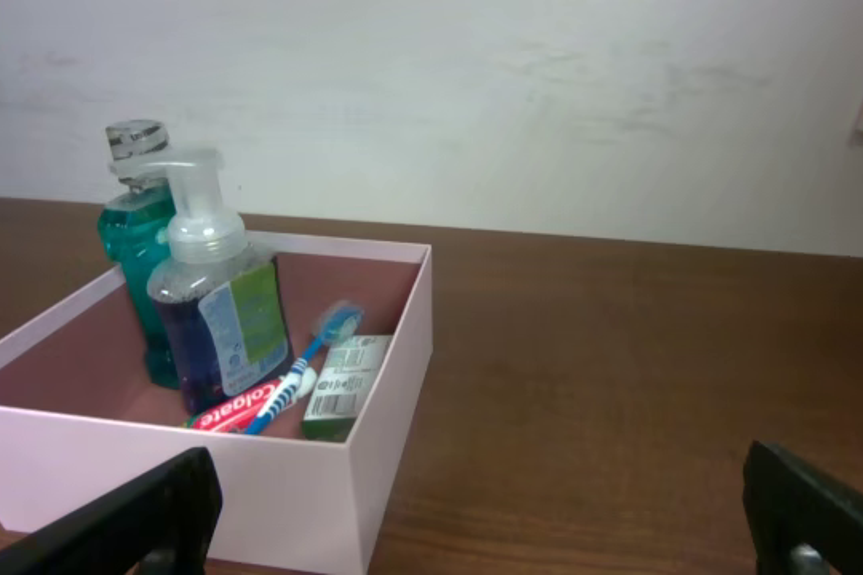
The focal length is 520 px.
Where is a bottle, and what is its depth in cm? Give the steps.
Location: (213, 286)
Opposite edges: (176, 151), (244, 390)
Size in the image = sqrt((244 - 176)^2 + (390 - 151)^2) = 248 px
Physical size ≈ 15.5 cm
Distance from the camera = focal length * physical size / size in the image = 520 * 15.5 / 248 = 32.5 cm
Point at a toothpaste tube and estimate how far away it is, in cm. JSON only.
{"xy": [227, 417], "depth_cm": 31.9}
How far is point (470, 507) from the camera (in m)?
0.290
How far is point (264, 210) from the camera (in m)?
0.653
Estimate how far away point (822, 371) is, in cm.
40.6
